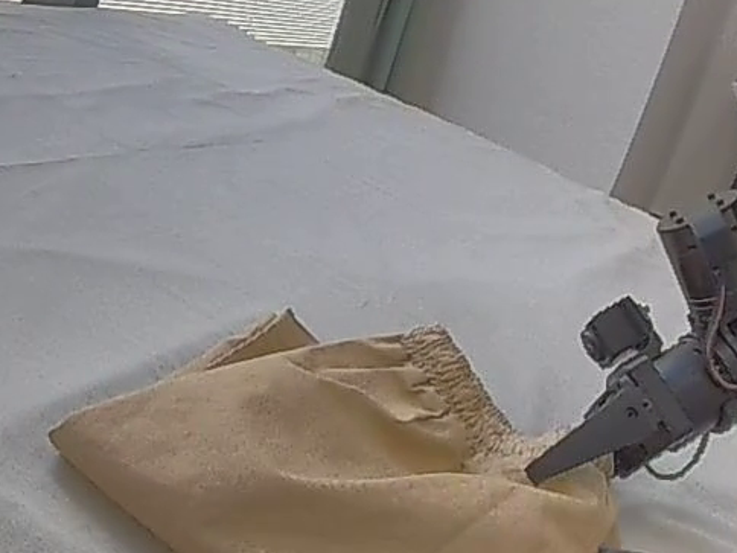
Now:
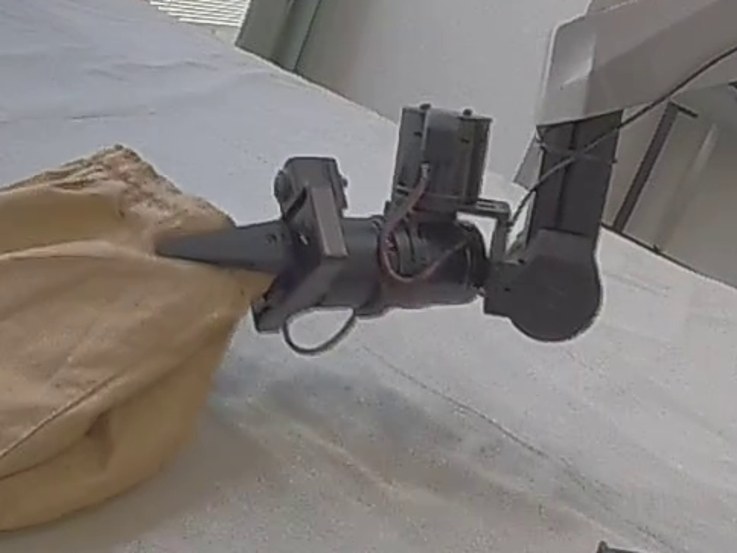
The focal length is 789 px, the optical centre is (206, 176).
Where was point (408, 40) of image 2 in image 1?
[500, 52]
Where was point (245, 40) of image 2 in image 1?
[335, 60]
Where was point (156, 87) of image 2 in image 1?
[259, 114]
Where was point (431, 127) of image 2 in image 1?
moved
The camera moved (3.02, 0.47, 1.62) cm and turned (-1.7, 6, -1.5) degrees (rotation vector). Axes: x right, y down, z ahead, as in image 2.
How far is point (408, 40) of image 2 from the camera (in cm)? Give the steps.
Same point in image 1: (500, 52)
Lens distortion: too large to triangulate
Depth ≈ 220.8 cm
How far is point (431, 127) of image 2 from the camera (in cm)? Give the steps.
Same point in image 1: it moved, so can't triangulate
Depth ≈ 46.4 cm
